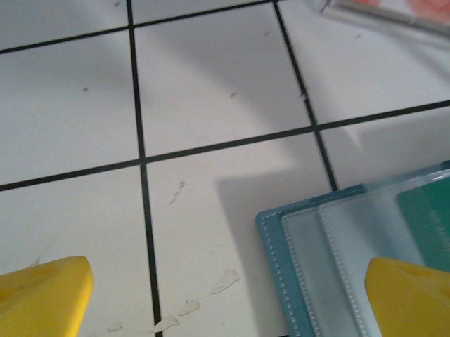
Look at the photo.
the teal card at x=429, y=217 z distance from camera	137 mm
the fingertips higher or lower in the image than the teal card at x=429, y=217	Lower
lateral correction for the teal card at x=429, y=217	Right: 100 mm
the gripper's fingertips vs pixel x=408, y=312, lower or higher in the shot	Higher
